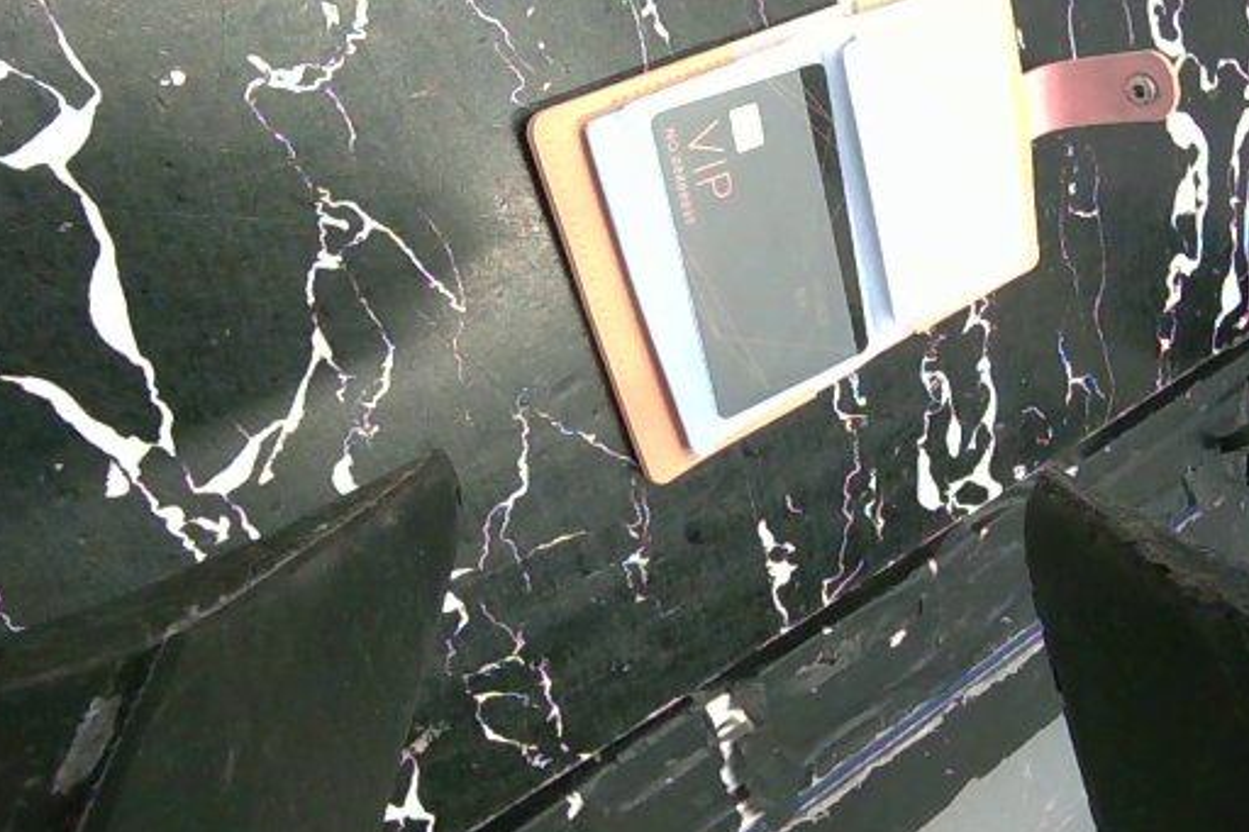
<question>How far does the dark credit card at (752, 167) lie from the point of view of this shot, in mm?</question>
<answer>248 mm</answer>
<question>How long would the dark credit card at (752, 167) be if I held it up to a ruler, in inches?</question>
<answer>3.3 in</answer>
